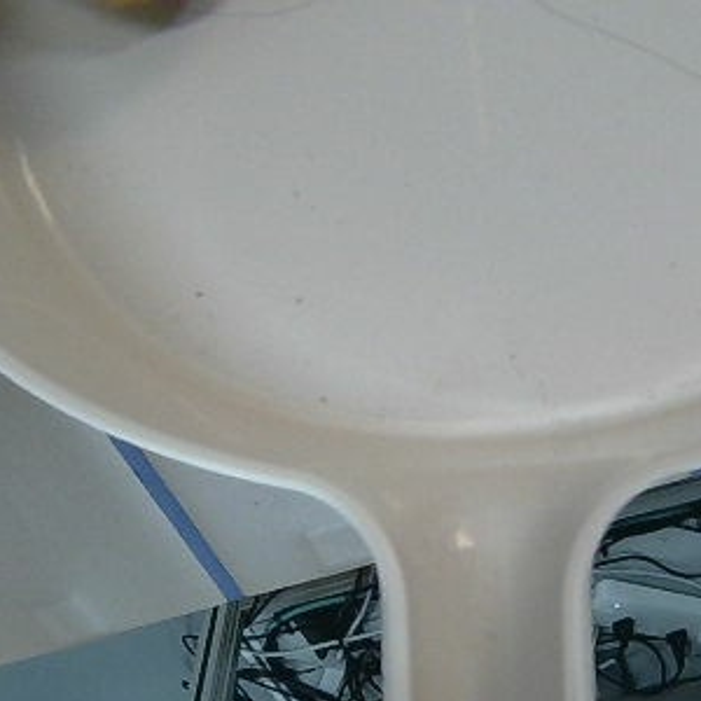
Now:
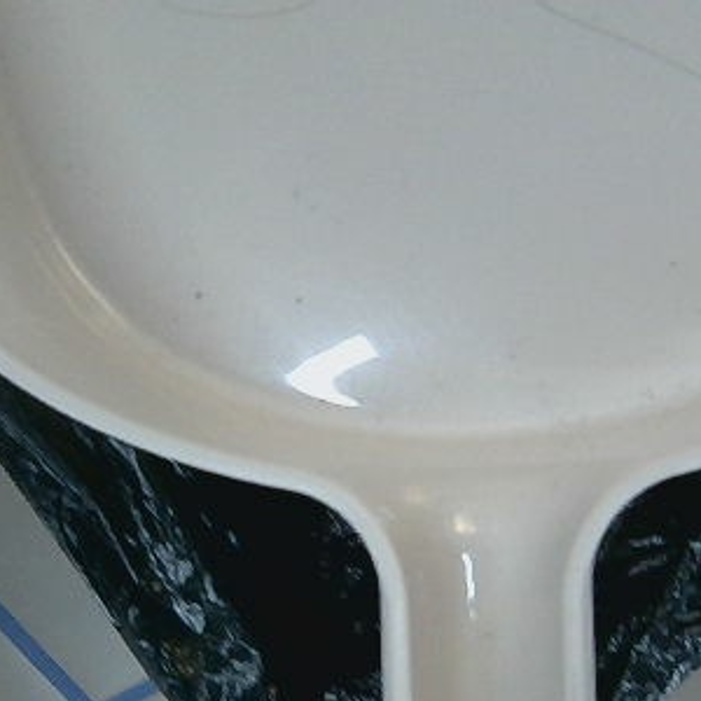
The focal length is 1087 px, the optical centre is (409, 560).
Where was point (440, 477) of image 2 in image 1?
moved
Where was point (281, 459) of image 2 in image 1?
moved
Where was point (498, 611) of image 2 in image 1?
moved
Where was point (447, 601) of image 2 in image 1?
moved
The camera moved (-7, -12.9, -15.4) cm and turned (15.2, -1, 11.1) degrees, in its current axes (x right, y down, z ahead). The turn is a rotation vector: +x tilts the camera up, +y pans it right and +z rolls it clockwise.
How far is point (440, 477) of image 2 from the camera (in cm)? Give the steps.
In image 1: it moved, so can't triangulate
Depth ≈ 16.7 cm
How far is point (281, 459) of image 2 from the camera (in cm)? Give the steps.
In image 1: it moved, so can't triangulate
Depth ≈ 16.6 cm
